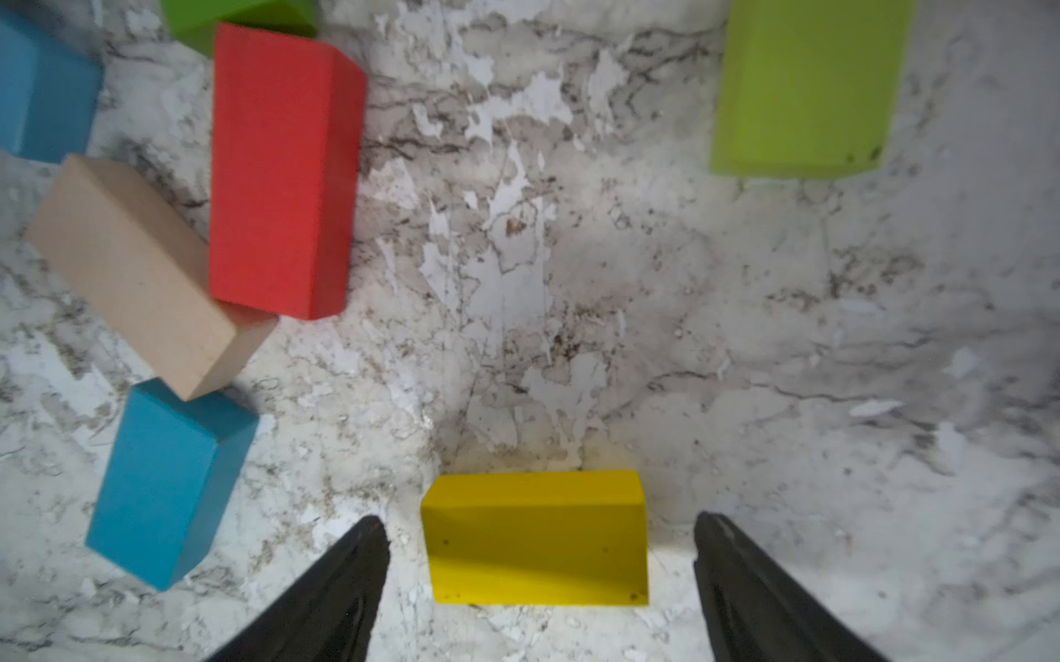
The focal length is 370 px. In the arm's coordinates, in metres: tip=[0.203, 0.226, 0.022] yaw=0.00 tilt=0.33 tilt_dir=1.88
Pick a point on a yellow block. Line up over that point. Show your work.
Yellow block: pixel (537, 539)
Where the gripper would land: (535, 534)
Error right in the image ≈ 0.001 m
Error up in the image ≈ -0.001 m
Image right, in the arm's axes = (cos(yaw), sin(yaw)) = (cos(0.00), sin(0.00)) = (1.000, 0.000)
Image up, in the arm's axes = (-sin(yaw), cos(yaw)) = (0.000, 1.000)
Move = error right × image right + error up × image up = 0.001 × (1.000, 0.000) + (-0.001) × (0.000, 1.000) = (0.001, -0.001) m
Target = tip + move = (0.203, 0.226) + (0.001, -0.001) = (0.204, 0.225) m
Length of the move = √(0.001² + (-0.001)²) = 0.001 m
Lined up already (within 0.02 m)? 0.001 < 0.02, so yes
